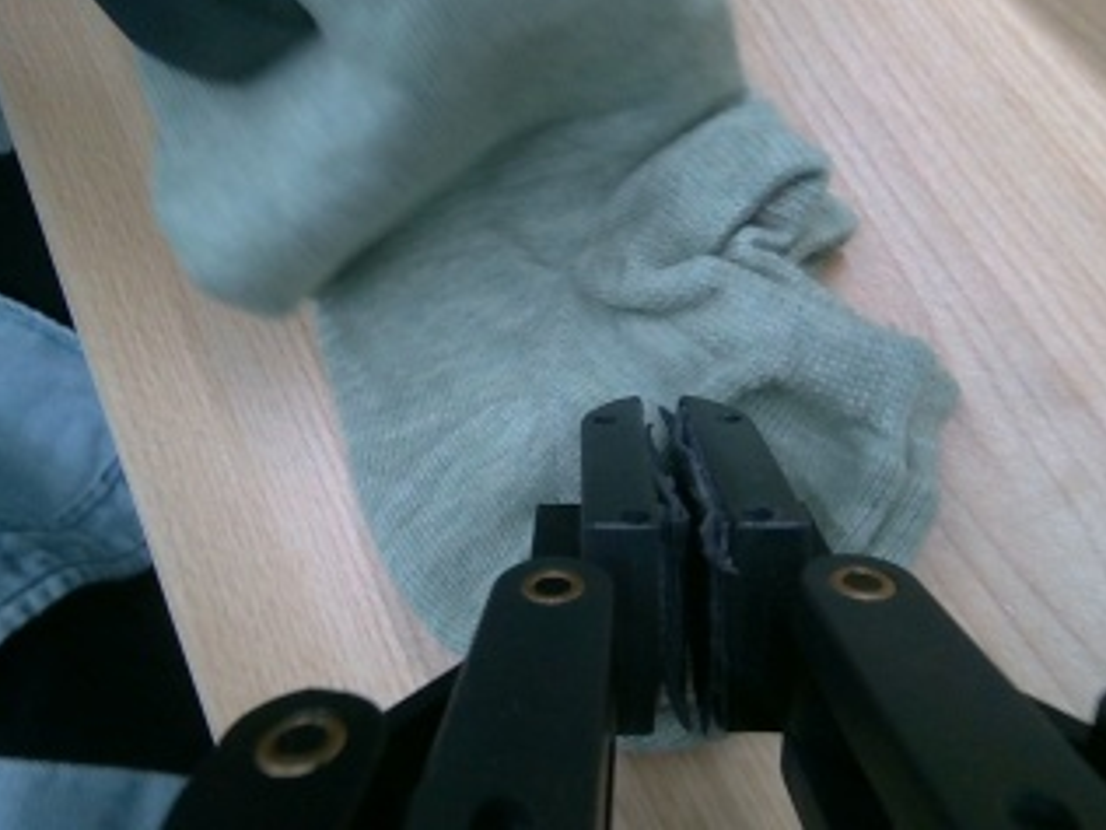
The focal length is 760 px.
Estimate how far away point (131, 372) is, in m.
0.14
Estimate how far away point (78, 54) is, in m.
0.16
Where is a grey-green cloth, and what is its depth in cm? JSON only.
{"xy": [505, 173], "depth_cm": 11.9}
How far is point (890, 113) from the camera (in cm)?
12.7
